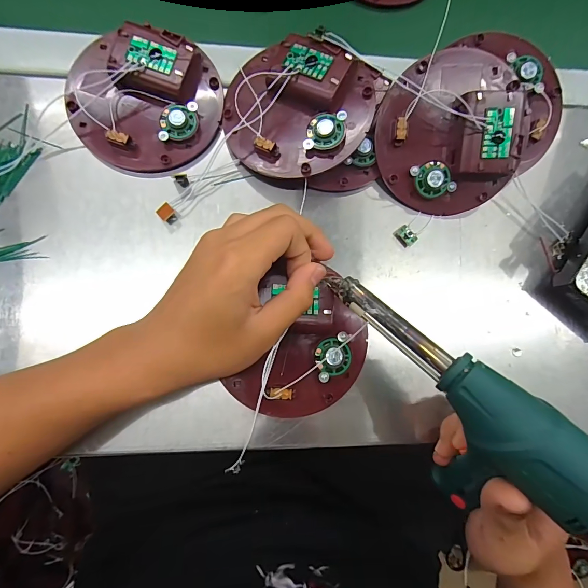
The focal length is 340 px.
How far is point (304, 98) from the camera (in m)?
0.25
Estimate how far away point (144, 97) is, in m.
0.26
